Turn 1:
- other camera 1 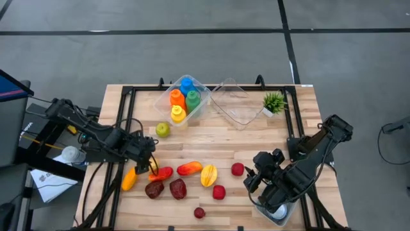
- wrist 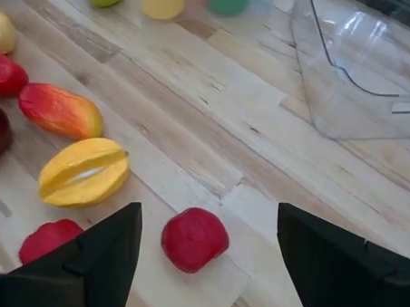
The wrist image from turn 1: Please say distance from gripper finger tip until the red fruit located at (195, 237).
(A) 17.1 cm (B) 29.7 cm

(A)

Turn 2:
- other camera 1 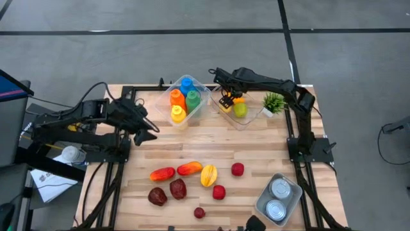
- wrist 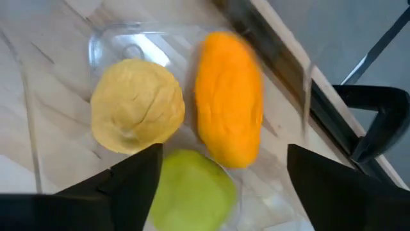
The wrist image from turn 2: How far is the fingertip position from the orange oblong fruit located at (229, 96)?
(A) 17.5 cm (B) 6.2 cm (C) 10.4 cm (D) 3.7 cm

(B)

